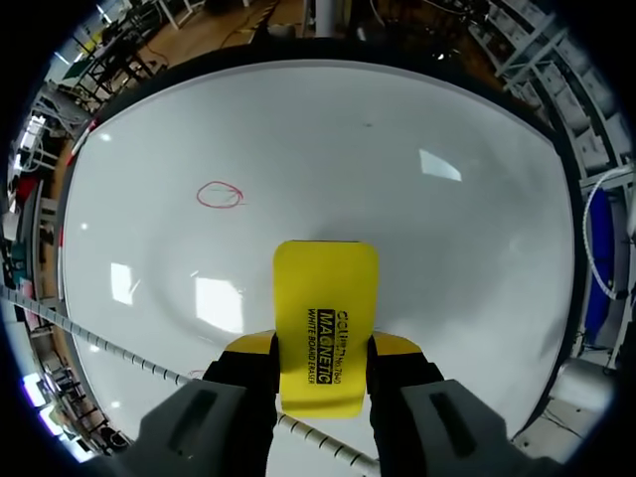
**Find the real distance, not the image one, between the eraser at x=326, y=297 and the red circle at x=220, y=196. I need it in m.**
0.12 m

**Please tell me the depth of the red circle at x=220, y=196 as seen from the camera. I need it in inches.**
6 in

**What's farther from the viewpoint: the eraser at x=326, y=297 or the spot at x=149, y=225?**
the spot at x=149, y=225

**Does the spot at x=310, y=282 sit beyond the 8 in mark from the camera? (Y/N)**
N

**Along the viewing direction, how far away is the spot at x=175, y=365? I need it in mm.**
136 mm

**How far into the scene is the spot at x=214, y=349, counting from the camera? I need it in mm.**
139 mm

